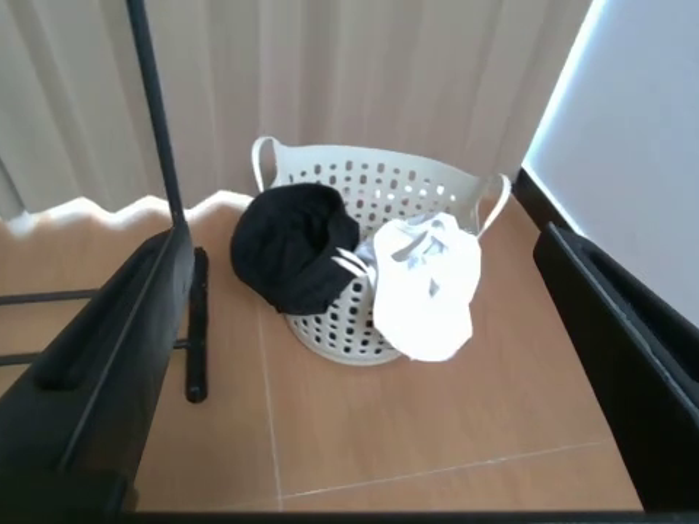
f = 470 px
Operator: How much distance separates the camera from point (318, 109)?
Robot: Around 1179mm.
Operator: Please tell me the depth of point (389, 29) as seen from the camera.
Robot: Around 1073mm.
Operator: Distance, point (603, 120) to point (318, 109)?
Robot: Around 692mm.
Operator: Is point (540, 31) farther from the camera than point (450, 406)? (Y/N)
Robot: Y.
Operator: camera to point (277, 194) distance pls
Robot: Around 800mm.
Operator: Tell me the distance between point (450, 406) and point (277, 194).
Robot: Around 541mm.
Operator: Give me the depth of point (624, 51).
Robot: Around 1079mm.
